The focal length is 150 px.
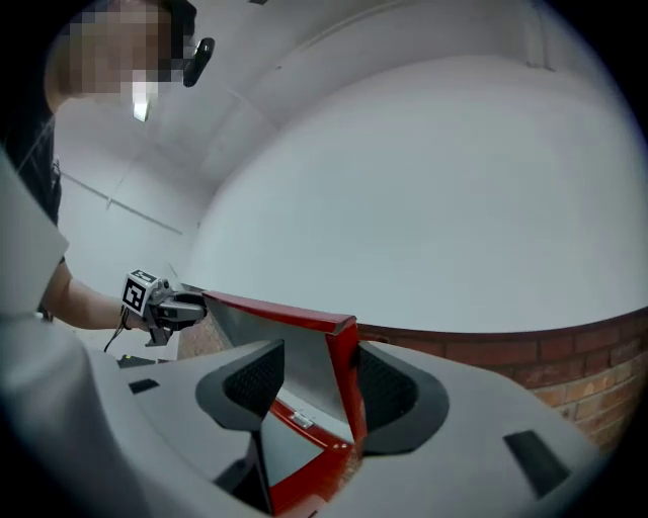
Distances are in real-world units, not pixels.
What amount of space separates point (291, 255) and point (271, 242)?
0.135m

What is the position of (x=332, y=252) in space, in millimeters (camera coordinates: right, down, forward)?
(19, -16, 369)

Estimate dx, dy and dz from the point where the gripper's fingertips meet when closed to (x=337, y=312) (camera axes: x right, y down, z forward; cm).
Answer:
(3.4, 5.7, 19.9)

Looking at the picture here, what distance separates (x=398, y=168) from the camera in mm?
348

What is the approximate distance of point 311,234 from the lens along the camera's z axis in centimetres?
43.3

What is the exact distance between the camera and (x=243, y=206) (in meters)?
0.864

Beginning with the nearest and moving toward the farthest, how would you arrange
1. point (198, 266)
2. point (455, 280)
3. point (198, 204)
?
1. point (455, 280)
2. point (198, 266)
3. point (198, 204)

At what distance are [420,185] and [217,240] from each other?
3.957 ft

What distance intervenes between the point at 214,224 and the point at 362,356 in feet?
5.247

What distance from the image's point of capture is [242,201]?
920mm

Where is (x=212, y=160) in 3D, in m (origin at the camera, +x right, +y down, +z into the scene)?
(-1.620, -1.422, 1.681)

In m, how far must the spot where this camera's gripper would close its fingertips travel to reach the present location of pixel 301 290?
0.278

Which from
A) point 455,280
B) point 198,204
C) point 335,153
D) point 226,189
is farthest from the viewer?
point 198,204

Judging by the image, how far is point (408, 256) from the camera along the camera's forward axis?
10.59 inches

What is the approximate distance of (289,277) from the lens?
1.376 ft

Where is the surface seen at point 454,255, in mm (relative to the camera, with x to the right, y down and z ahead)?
(228, -6, 223)

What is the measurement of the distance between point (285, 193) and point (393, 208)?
1.542ft

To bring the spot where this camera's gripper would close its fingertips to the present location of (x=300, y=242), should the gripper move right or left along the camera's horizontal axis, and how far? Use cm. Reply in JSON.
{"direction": "left", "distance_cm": 6.6}

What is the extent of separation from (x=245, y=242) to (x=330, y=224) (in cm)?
46.3

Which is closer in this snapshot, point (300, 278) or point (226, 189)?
point (300, 278)

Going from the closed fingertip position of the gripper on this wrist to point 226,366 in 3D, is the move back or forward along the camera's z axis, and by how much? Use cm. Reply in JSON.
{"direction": "back", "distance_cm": 4.8}

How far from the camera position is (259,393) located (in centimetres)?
7.0

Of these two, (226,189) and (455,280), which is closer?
(455,280)

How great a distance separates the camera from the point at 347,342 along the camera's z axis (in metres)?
0.098

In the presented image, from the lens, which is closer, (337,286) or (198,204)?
(337,286)

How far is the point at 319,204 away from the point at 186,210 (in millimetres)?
2610

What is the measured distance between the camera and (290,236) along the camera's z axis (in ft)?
1.595
